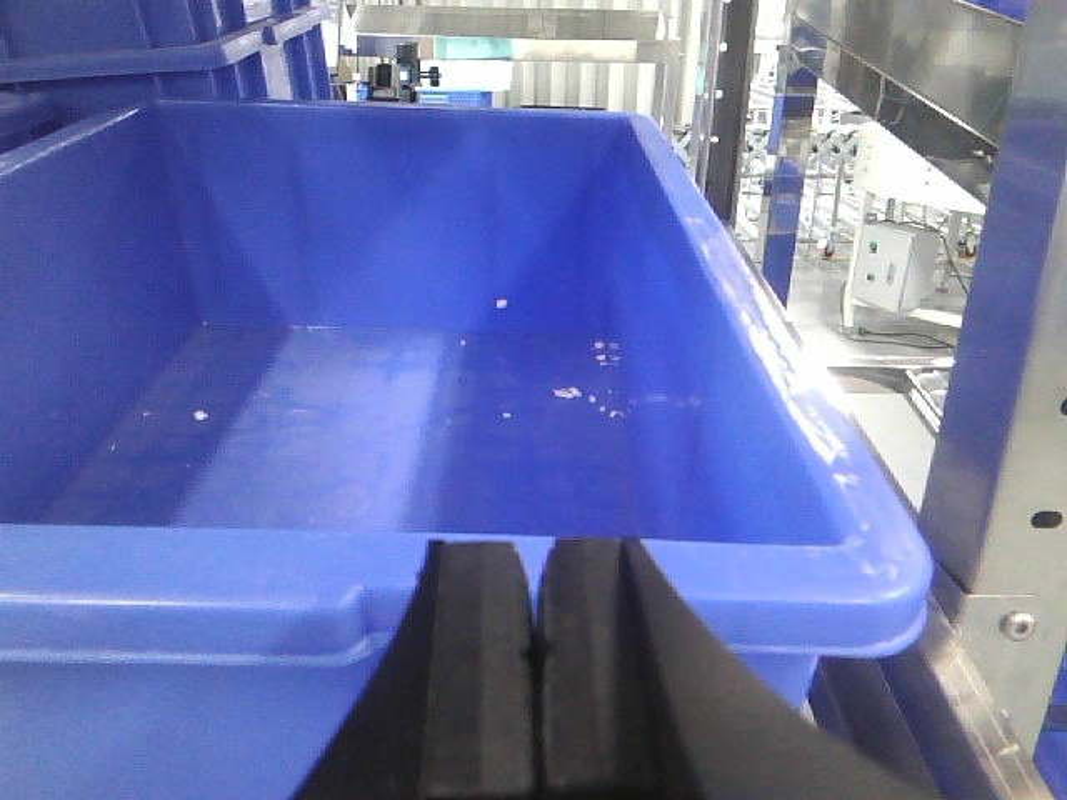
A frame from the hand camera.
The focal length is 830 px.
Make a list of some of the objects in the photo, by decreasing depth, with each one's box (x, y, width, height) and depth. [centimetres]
- white electrical box: [852, 223, 88, 89]; 258.0 cm
- blue plastic bin: [0, 102, 930, 696]; 58.9 cm
- blue plastic bin: [0, 0, 330, 122]; 56.4 cm

